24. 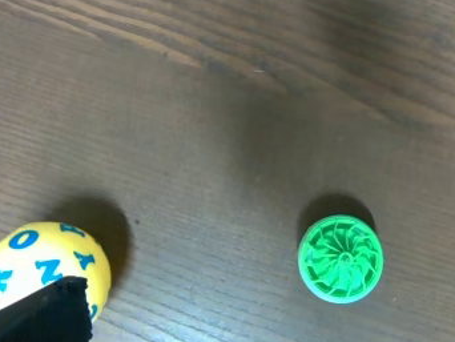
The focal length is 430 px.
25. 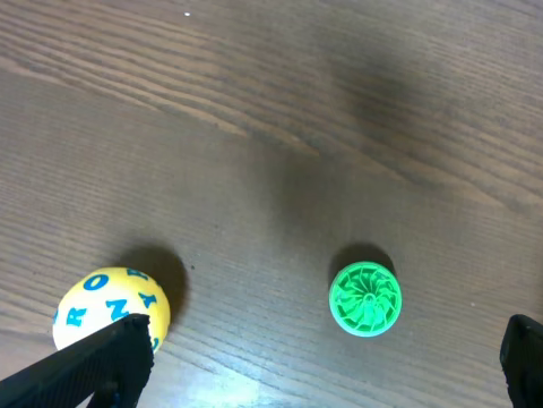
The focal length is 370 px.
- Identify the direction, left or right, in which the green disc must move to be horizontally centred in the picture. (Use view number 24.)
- left
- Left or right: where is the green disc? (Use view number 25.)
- right
